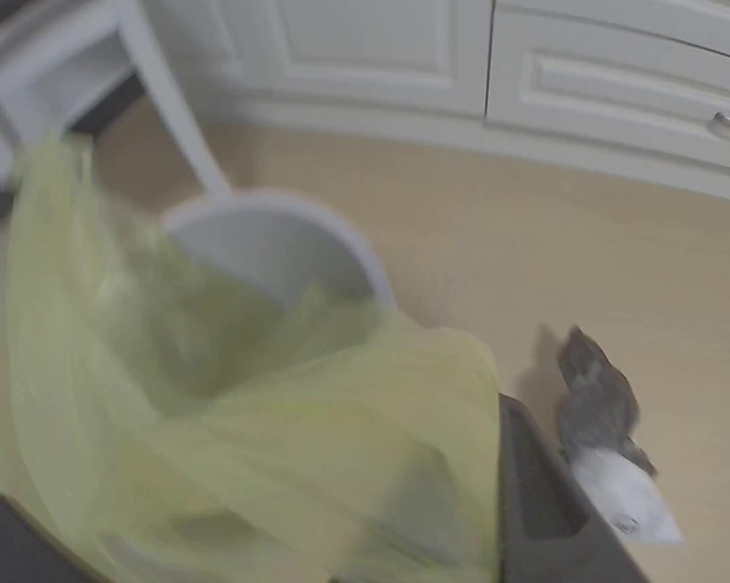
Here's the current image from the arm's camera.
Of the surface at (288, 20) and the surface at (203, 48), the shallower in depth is the surface at (288, 20).
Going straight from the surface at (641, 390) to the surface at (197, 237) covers 18.5 in.
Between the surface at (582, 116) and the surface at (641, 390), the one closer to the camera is the surface at (641, 390).
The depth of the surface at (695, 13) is 8.0 in.
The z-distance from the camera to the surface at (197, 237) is 10.6 in.
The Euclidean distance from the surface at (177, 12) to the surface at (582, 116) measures 29.2 in.
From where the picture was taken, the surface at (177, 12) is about 20.7 in away.
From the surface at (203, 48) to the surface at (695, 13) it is 31.9 in.
